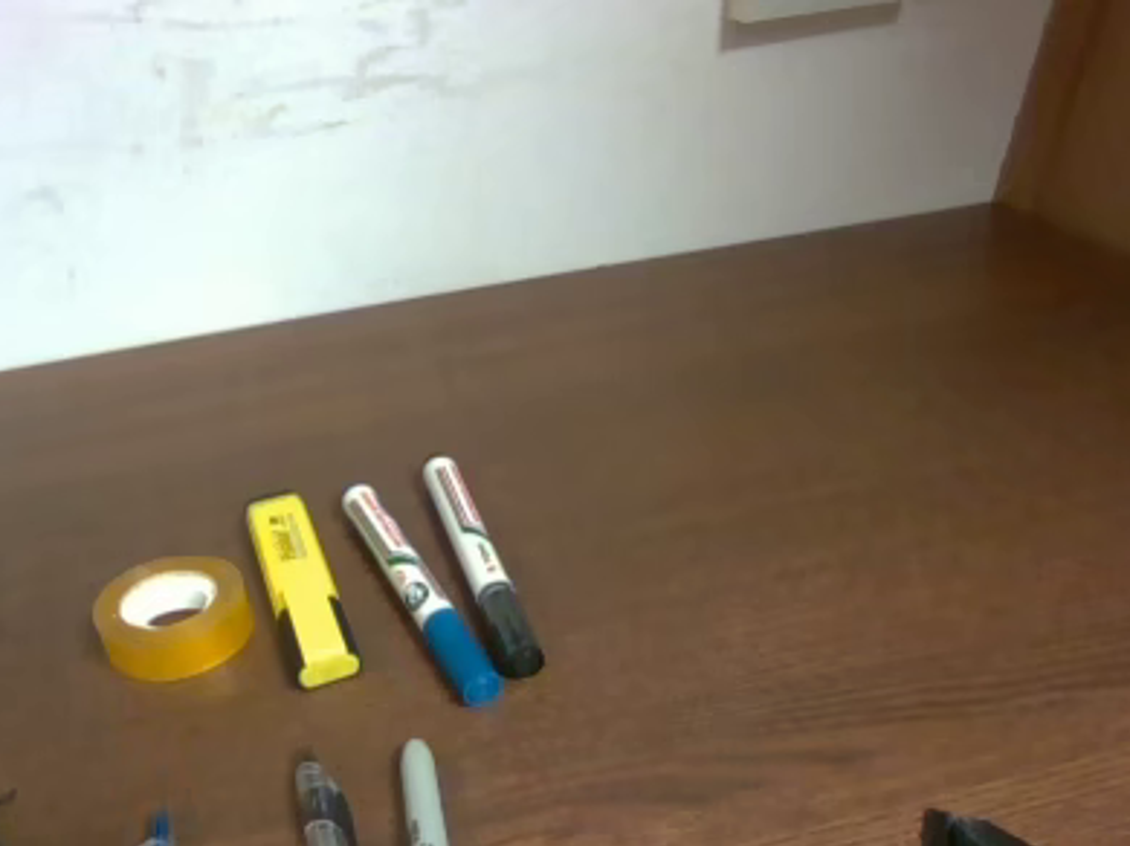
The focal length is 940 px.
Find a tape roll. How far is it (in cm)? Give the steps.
Position in the image: (175, 583)
Edge pixels: (103, 641), (244, 594)
Size in the image = sqrt((244 - 103)^2 + (641 - 594)^2) = 149 px
Actual size ≈ 5.4 cm
Depth = focal length * actual size / size in the image = 940 * 5.4 / 149 = 34.1 cm
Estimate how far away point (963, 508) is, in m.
0.396
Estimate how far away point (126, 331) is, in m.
0.588
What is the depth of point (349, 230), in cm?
58.5
